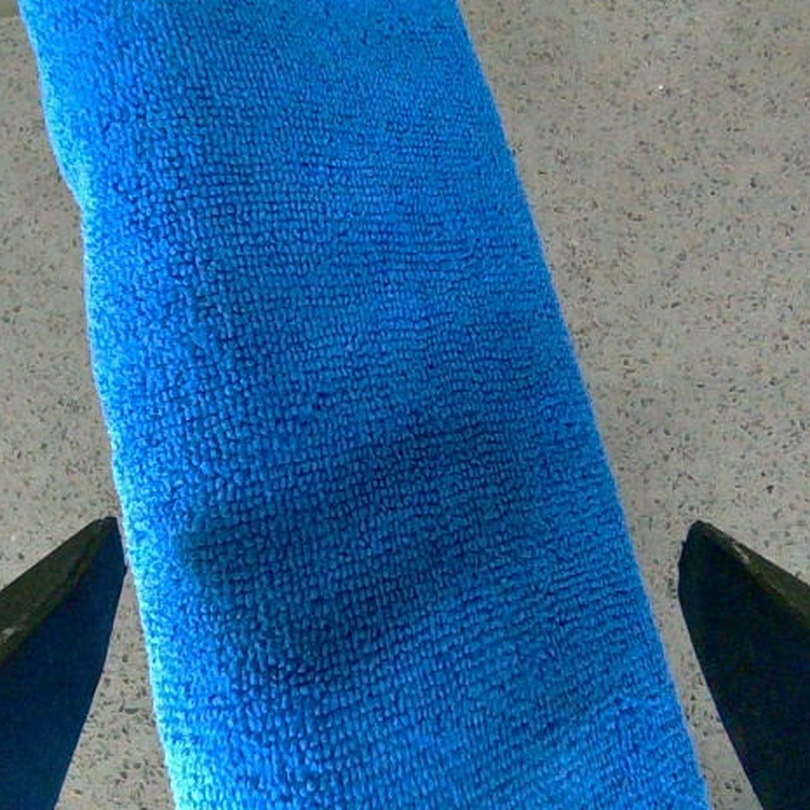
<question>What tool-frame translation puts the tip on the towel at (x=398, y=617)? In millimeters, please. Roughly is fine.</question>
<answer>Right 2 mm, down 16 mm and forward 2 mm.</answer>
